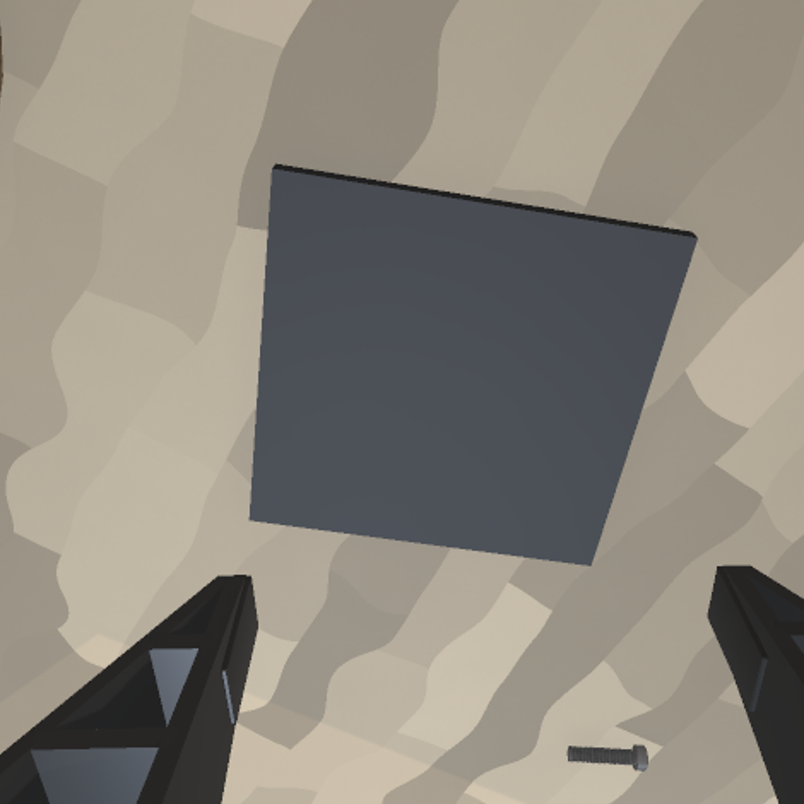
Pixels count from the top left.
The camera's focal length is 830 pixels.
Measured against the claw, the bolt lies right.
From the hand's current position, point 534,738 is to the right.
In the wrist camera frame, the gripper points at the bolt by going down.
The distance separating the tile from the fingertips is 7 centimetres.
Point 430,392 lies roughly 7 centimetres from the fingertips.
